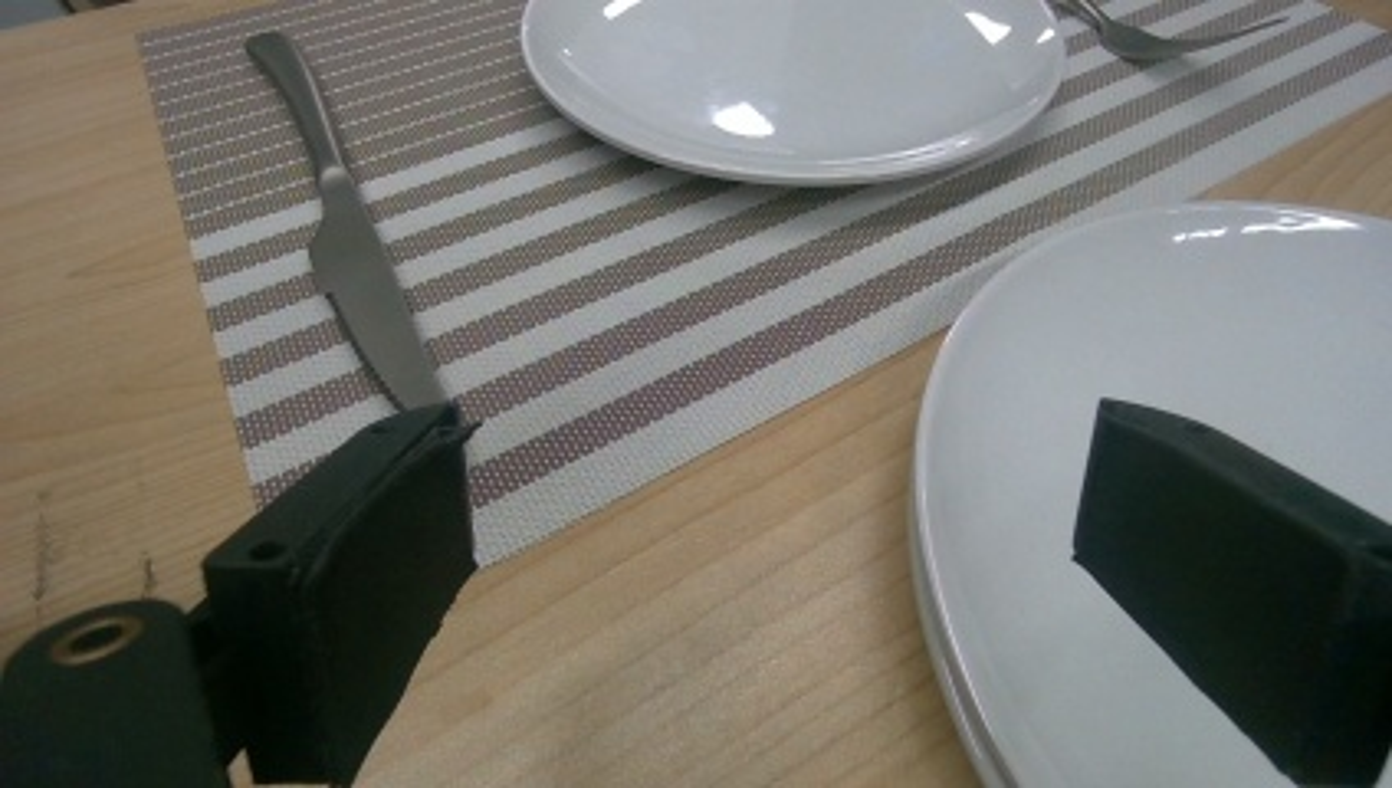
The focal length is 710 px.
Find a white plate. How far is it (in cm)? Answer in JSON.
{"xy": [769, 90], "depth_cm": 26.2}
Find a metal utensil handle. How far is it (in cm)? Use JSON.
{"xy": [274, 50], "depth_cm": 27.5}
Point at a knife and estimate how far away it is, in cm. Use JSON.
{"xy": [349, 261], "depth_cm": 20.8}
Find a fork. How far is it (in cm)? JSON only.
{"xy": [1127, 41], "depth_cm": 29.0}
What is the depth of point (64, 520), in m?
0.16
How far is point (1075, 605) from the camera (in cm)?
14.3
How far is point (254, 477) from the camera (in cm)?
17.0
